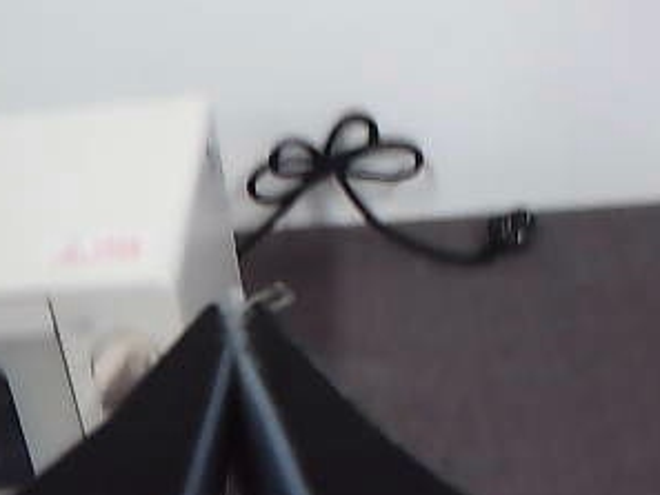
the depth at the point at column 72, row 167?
591 mm
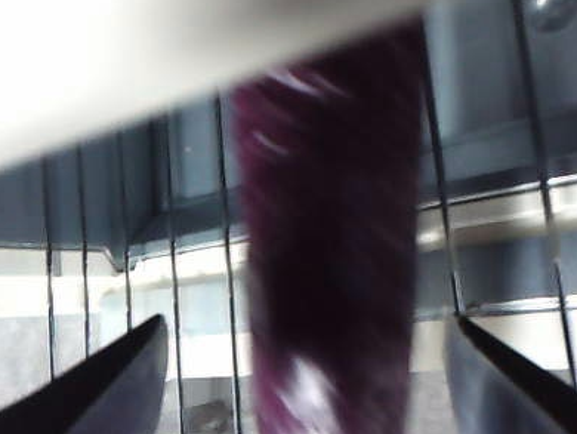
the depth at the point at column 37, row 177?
264 mm
